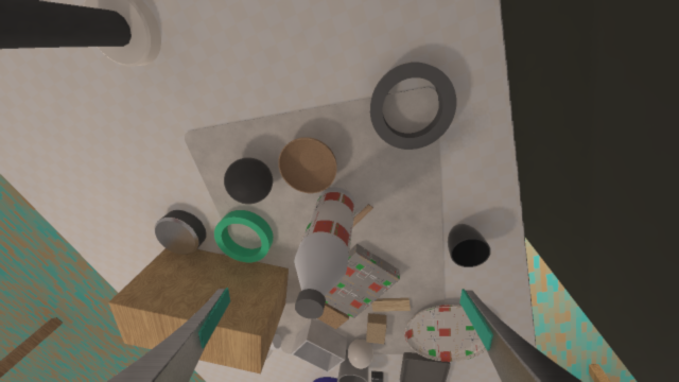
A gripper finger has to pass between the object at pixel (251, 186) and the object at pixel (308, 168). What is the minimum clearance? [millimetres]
17
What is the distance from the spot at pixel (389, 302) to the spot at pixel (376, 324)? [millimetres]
56
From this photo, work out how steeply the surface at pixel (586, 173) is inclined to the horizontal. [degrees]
90
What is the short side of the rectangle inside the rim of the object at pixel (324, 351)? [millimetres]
64
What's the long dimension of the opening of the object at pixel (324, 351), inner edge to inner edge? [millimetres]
92
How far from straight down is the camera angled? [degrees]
29
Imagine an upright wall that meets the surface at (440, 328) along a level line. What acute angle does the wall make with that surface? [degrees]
90
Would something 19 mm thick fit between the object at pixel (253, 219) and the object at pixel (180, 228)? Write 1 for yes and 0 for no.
1
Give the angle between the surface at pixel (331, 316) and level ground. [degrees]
1
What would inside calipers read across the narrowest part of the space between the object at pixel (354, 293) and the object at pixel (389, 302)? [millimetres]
8
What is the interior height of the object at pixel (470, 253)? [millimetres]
48
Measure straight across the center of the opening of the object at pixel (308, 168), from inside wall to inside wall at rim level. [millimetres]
84
